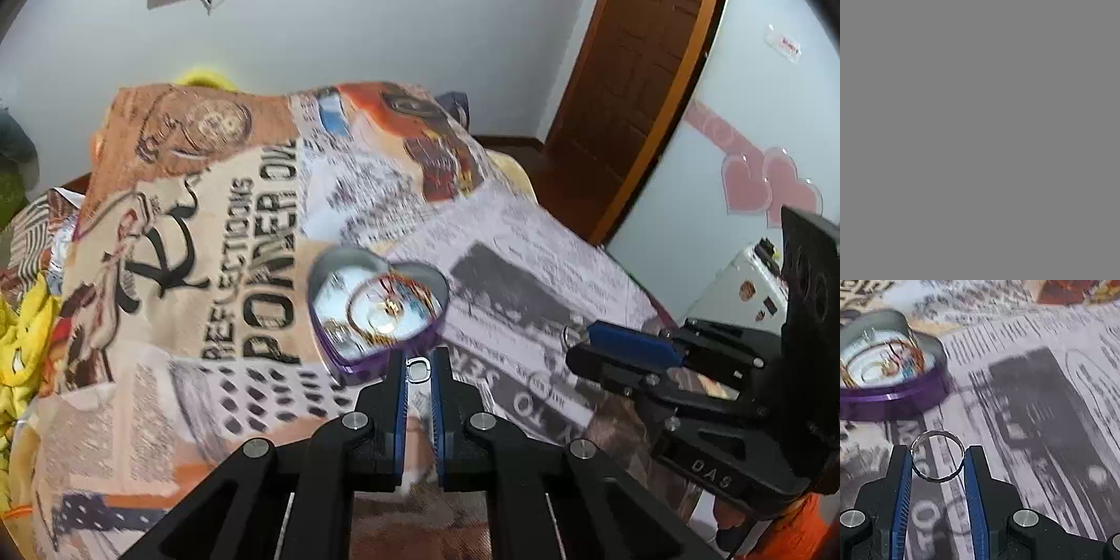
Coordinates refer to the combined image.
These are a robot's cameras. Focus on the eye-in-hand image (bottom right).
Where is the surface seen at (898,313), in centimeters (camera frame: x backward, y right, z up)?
(-25.4, -6.7, 8.8)

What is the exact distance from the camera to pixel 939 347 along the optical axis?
0.225 metres

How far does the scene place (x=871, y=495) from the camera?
3.57 inches

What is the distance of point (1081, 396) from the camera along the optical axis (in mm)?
231

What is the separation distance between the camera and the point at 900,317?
9.94 inches

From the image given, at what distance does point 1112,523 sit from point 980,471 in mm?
106

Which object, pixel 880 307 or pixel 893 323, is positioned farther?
pixel 880 307

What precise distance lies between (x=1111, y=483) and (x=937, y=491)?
104mm

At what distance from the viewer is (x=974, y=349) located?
269 mm

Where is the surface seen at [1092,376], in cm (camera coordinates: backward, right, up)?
(-24.4, 8.9, 3.1)

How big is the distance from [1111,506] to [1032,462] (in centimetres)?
5.6

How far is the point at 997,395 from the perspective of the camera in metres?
0.236

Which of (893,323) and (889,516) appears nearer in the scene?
(889,516)

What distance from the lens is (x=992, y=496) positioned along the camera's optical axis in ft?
0.309

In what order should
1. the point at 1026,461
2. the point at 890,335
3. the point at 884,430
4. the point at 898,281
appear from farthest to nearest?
the point at 898,281, the point at 890,335, the point at 884,430, the point at 1026,461

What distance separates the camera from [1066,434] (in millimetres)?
211
